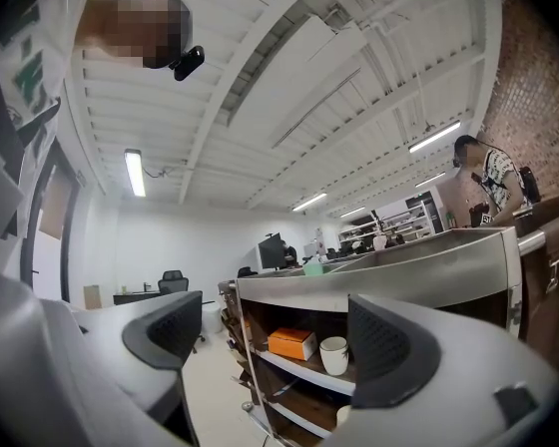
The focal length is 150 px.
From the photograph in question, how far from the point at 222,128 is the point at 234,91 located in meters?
0.563

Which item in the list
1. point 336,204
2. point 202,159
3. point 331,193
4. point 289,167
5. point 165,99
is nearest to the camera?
point 165,99

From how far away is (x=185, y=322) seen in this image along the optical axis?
63 millimetres

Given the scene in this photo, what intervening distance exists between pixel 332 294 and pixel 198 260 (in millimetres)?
3505

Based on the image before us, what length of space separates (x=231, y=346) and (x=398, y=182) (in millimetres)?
5668

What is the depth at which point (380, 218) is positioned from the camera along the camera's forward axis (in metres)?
4.394

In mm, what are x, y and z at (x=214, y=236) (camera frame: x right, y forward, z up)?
(-1606, 3517, -340)

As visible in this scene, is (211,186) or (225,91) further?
(211,186)

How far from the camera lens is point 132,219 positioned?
7.866 ft

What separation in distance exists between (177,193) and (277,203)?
2.897 meters

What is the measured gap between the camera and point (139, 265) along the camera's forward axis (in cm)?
227.9

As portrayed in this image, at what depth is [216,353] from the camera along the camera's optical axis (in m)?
1.603

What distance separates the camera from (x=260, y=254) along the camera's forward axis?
3895 mm

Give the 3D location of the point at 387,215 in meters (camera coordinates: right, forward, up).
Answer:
(3.419, 4.224, 0.247)

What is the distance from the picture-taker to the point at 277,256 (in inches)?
133.00

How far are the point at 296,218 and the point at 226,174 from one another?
11.172 ft

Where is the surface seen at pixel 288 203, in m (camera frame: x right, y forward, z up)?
(0.322, 5.028, 0.685)

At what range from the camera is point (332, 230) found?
5520mm

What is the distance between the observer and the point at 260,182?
340.4 cm

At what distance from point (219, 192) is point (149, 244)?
1971 mm

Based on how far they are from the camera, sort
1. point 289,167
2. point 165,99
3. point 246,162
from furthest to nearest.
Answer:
1. point 289,167
2. point 246,162
3. point 165,99

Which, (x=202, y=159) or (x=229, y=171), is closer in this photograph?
(x=202, y=159)

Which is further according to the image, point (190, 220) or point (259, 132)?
point (190, 220)
